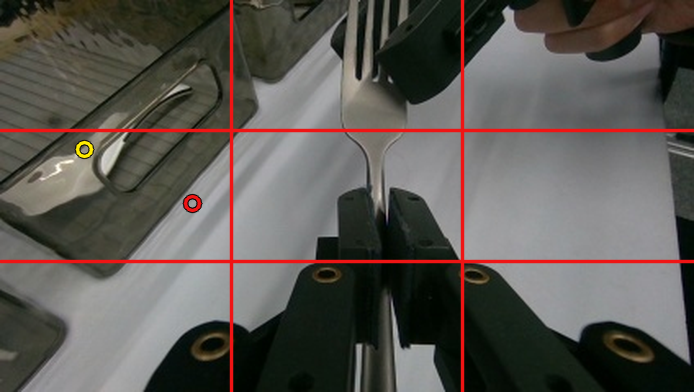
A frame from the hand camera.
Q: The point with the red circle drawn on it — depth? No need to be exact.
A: Around 21 cm.
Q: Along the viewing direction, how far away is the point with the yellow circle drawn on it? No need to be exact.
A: Around 15 cm.
